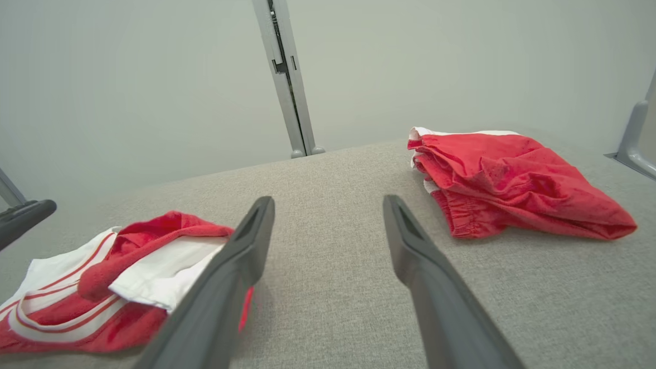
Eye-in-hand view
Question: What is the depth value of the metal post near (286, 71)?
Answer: It's roughly 75.1cm from the lens.

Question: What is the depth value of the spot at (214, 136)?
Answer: It's roughly 82.4cm from the lens.

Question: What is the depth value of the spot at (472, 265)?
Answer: It's roughly 23.8cm from the lens.

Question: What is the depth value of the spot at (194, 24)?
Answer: It's roughly 67.3cm from the lens.

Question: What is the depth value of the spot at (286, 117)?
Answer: It's roughly 81.0cm from the lens.

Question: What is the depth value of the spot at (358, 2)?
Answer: It's roughly 66.9cm from the lens.

